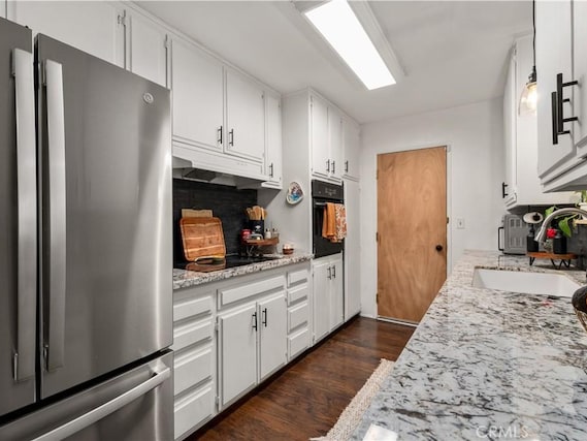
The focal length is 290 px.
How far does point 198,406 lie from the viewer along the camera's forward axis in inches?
62.2

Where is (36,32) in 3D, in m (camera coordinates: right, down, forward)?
(-1.07, -0.78, 1.21)

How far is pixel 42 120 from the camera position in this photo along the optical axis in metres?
0.83

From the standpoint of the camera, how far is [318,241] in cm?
274

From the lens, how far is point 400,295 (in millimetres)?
3456

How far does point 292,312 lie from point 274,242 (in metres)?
0.59

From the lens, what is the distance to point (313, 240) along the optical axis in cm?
267

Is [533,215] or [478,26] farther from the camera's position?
[533,215]

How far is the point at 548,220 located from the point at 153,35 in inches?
84.3

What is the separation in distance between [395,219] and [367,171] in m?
0.68

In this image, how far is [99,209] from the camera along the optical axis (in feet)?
3.14

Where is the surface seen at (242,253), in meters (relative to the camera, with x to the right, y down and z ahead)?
(-0.46, 0.30, 2.65)

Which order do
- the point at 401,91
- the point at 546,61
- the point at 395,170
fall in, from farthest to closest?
the point at 395,170 > the point at 401,91 > the point at 546,61

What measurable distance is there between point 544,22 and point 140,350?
1726 millimetres

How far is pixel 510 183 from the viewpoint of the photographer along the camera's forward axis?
227 centimetres

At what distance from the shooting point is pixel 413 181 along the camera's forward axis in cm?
339

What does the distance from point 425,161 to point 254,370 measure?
109 inches

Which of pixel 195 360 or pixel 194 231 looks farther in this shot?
pixel 194 231

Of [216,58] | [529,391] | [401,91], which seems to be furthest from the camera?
[401,91]

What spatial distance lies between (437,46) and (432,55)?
107mm

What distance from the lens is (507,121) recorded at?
240cm

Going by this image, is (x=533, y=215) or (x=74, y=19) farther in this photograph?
(x=533, y=215)

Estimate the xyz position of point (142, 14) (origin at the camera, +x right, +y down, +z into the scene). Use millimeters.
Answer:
(-833, -1135, 1614)
